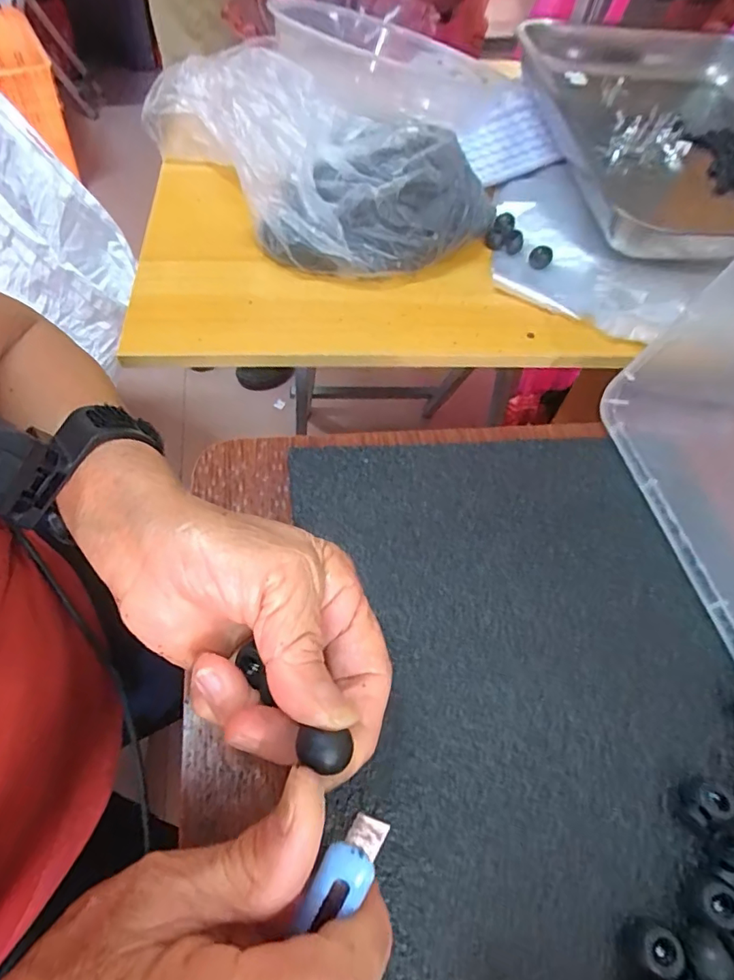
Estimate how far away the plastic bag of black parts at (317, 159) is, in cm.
41.0
